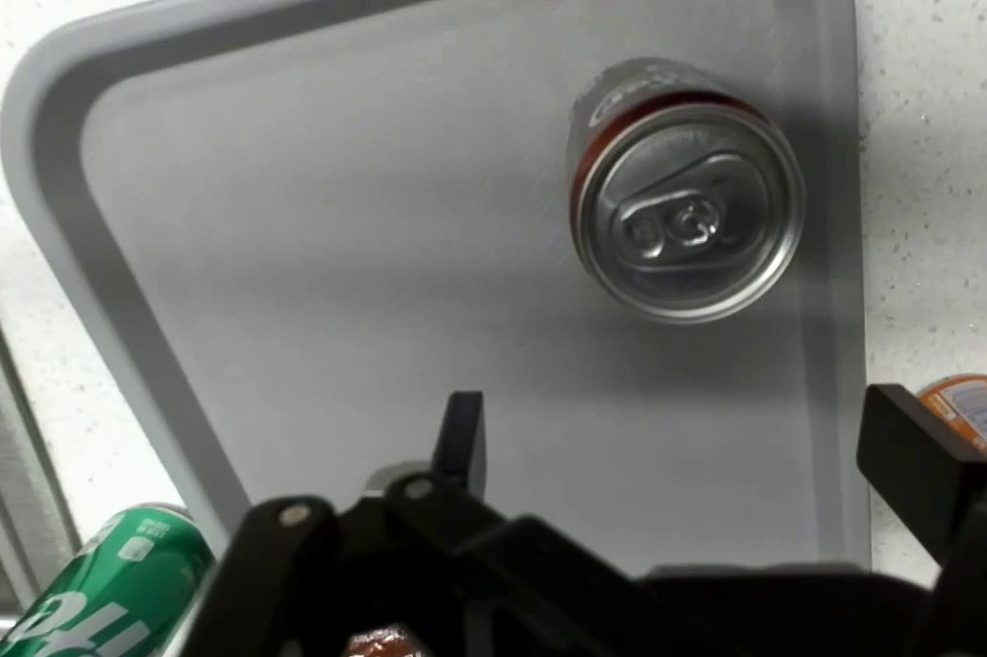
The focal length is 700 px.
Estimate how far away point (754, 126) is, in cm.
15.8
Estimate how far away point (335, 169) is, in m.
0.268
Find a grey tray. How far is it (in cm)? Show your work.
Pixel: (285, 159)
Edges: (64, 286), (861, 286)
Apparent size = 861 - 64 = 797 px
Physical size ≈ 31.4 cm
Depth = focal length * physical size / apparent size = 700 * 31.4 / 797 = 27.6 cm
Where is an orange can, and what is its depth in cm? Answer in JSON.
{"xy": [976, 401], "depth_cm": 29.7}
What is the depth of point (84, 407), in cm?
32.0
